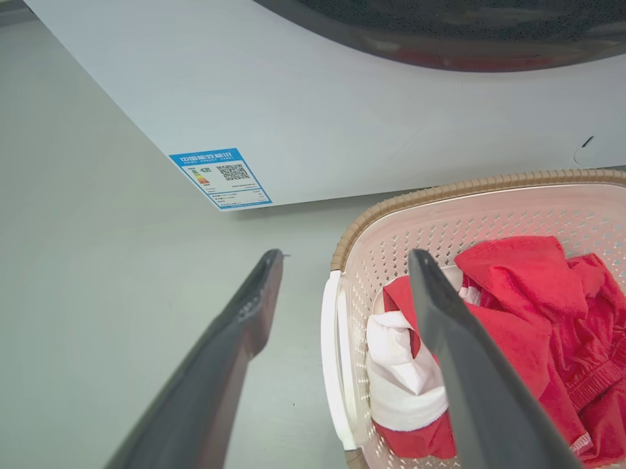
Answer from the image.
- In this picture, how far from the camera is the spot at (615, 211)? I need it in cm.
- around 24.8 cm
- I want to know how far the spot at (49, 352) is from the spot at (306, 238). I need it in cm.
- around 35.6 cm
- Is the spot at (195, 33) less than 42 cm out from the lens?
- yes
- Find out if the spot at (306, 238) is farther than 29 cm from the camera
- yes
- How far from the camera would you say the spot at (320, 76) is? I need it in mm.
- around 258 mm
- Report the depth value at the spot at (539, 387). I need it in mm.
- around 214 mm
